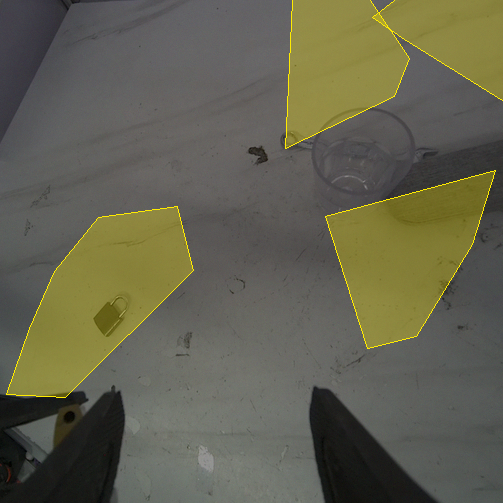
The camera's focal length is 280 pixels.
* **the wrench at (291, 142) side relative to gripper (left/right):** Right
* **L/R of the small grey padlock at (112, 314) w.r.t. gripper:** Left
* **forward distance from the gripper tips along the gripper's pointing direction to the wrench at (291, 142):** 32.7 cm
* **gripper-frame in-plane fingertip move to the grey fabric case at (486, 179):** Right 26.0 cm, then up 1.9 cm
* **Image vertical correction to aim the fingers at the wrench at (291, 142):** Up
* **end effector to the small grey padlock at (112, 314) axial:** 23.3 cm
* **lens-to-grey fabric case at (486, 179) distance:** 26.5 cm
